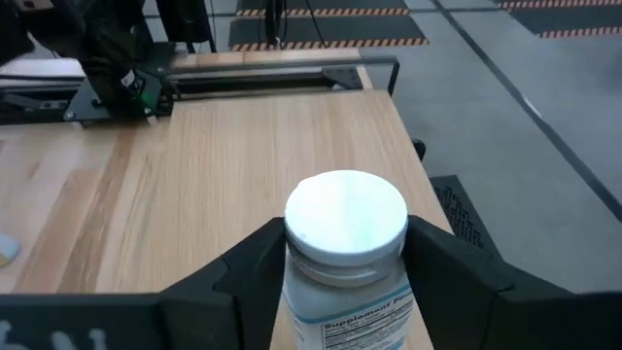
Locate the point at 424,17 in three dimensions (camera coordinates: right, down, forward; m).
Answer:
(0.846, -1.217, 2.390)

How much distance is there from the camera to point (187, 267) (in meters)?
0.184

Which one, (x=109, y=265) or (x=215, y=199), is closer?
(x=215, y=199)

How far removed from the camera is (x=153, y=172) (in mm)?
423

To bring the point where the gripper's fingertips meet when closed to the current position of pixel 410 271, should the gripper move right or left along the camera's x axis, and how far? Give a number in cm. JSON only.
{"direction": "right", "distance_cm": 2.0}

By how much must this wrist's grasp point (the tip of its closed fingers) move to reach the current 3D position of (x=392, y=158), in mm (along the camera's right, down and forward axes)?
(50, -33, 134)

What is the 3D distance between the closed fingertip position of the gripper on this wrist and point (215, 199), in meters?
0.132

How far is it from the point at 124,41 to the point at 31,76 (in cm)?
25.0

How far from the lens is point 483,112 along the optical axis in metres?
1.667

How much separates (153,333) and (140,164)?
0.454 m

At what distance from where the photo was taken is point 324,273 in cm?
9.3

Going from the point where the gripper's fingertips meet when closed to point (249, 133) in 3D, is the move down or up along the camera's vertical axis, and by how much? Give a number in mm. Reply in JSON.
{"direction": "up", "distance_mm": 54}

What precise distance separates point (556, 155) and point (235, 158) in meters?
1.720

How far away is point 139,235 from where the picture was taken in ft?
1.187

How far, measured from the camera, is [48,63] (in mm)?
566

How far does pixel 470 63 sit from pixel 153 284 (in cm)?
225.3

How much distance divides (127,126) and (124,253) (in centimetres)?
22.3

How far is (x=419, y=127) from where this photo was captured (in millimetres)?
1574

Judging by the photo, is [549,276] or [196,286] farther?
[549,276]

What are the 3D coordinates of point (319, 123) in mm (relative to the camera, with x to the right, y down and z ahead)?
(5, -45, 268)

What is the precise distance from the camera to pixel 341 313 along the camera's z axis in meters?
0.101

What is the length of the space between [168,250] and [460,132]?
1.608 m

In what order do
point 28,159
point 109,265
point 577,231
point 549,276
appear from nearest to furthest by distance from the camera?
point 109,265 → point 28,159 → point 549,276 → point 577,231

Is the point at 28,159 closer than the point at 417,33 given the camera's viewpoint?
Yes

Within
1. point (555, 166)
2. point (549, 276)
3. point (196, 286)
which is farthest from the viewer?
point (555, 166)

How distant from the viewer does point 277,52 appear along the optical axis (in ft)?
2.046

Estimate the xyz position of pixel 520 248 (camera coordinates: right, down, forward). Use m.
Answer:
(0.755, 0.260, 1.137)
